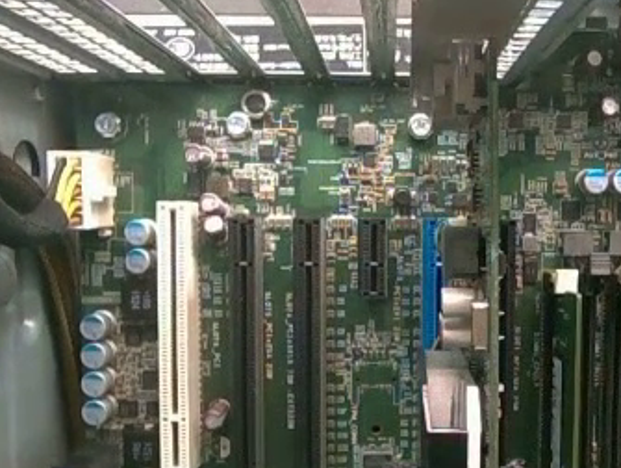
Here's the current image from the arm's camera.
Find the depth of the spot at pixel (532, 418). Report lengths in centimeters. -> 23.1cm
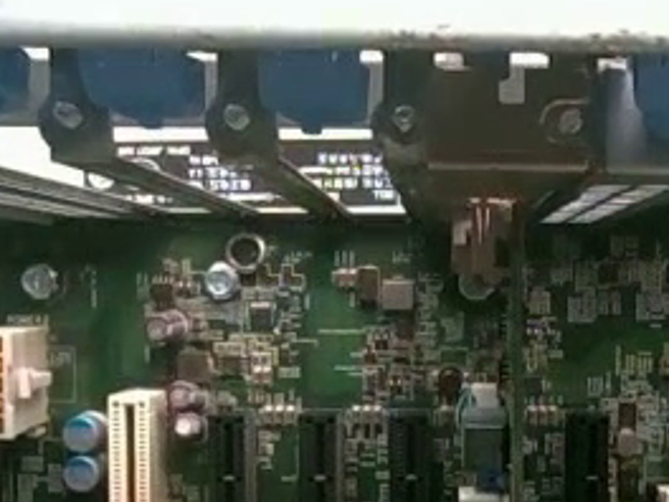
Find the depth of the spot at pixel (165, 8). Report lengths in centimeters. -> 8.6cm
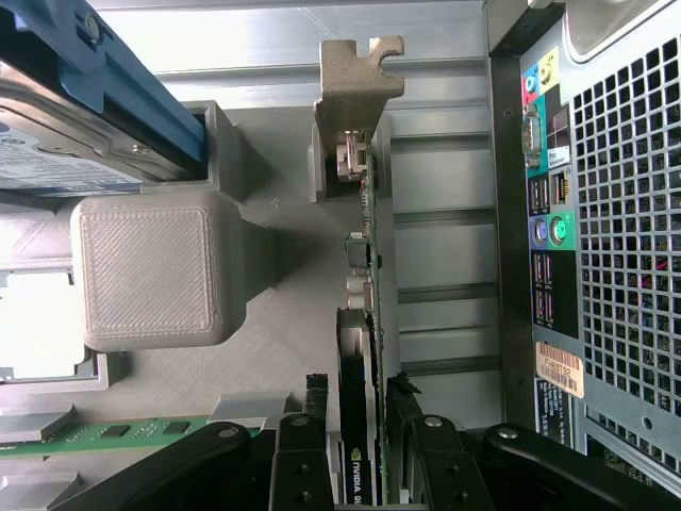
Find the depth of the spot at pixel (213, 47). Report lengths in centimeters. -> 21.7cm
